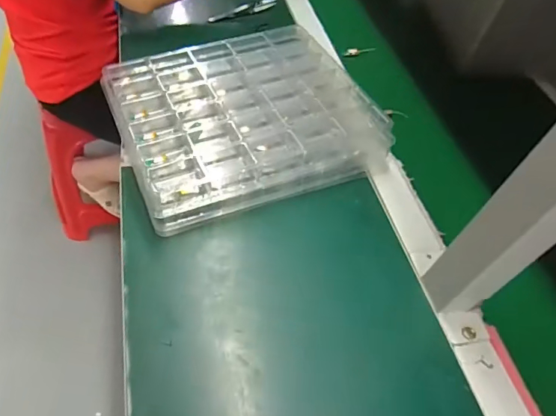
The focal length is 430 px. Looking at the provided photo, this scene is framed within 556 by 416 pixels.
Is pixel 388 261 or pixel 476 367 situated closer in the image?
pixel 476 367

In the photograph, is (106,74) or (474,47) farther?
(474,47)

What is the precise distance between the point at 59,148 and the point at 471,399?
38.00 inches

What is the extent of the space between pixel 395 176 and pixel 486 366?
8.92 inches

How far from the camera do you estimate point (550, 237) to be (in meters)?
0.349

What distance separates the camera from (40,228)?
1.200 m

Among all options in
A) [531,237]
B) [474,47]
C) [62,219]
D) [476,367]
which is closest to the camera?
[531,237]

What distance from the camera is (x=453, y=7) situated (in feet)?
2.418

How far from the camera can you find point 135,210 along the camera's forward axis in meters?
0.475

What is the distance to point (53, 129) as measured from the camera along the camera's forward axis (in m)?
0.964

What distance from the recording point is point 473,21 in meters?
0.682

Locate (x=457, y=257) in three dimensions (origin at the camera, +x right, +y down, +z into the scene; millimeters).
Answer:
(156, 43, 410)

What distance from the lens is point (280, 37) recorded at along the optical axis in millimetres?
620

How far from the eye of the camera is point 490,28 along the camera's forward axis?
0.655 m

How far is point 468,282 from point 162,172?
12.75 inches

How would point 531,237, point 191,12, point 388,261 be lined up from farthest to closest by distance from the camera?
point 191,12
point 388,261
point 531,237

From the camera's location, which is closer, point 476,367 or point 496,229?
point 496,229

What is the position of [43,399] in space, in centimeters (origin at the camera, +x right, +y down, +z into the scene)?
(-54.6, 44.4, 95.1)

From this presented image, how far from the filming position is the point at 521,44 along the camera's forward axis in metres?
0.644

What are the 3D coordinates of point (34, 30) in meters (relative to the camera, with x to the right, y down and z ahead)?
(-0.458, -0.333, 0.753)

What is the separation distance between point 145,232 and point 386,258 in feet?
0.866

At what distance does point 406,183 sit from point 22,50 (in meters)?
0.748
